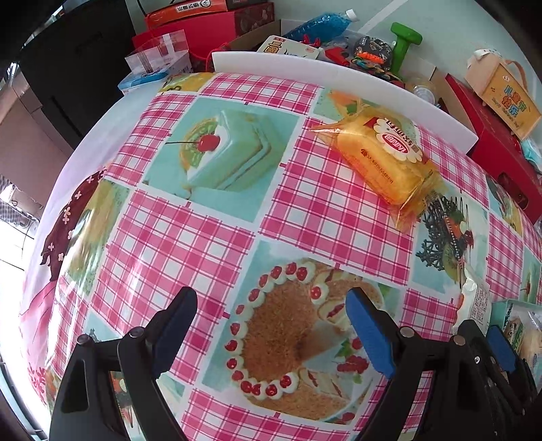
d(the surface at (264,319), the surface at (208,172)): 4.8in
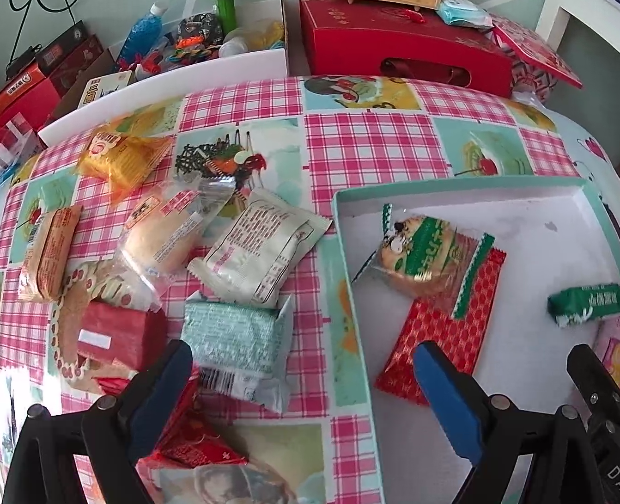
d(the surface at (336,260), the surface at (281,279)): 1.7in
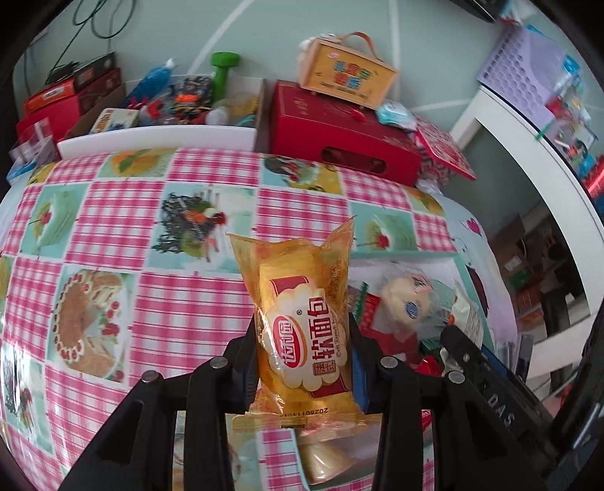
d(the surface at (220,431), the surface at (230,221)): 9.3in
